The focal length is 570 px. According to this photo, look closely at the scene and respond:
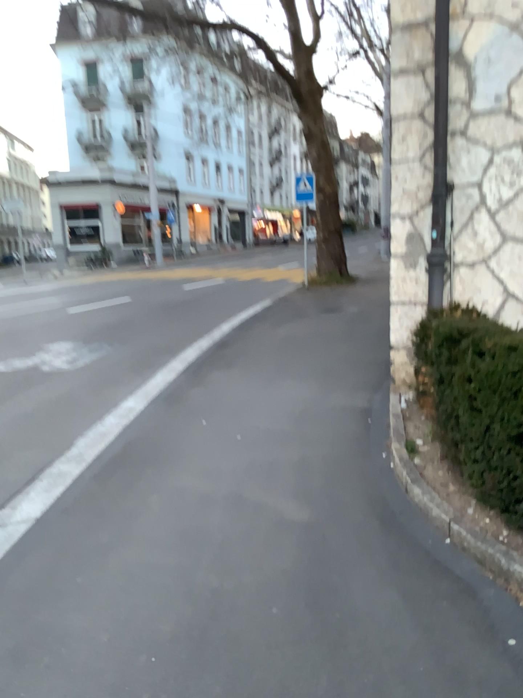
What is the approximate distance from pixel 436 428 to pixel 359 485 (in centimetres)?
62

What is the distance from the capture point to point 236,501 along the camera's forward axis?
10.4ft

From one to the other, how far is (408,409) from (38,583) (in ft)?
8.36

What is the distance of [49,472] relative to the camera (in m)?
3.91

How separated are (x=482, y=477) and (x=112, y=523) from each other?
6.23 feet

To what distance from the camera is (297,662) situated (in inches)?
77.5

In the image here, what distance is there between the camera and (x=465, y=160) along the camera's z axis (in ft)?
14.4

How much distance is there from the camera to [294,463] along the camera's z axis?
3.61 meters

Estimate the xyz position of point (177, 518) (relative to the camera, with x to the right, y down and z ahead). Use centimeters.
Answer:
(-44, 94, 305)

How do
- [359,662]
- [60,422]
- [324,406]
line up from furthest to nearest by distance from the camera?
[60,422]
[324,406]
[359,662]

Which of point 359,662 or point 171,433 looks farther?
point 171,433

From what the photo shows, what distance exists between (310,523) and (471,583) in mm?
829

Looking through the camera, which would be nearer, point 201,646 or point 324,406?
point 201,646

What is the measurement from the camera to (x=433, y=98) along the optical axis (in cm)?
432

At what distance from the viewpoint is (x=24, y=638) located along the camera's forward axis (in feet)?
7.28

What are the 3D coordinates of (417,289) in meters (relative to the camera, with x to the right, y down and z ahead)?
(1.22, -0.41, 4.49)

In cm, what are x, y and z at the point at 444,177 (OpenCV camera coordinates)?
(140, -125, 438)

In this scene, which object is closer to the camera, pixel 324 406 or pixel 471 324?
pixel 471 324

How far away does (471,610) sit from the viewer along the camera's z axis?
2.14m

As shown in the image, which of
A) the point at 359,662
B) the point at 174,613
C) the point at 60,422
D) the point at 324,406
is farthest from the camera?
the point at 60,422

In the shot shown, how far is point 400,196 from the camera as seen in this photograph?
4.56 metres

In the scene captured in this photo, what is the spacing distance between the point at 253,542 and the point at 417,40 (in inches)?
148

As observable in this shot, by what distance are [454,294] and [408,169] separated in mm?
1043
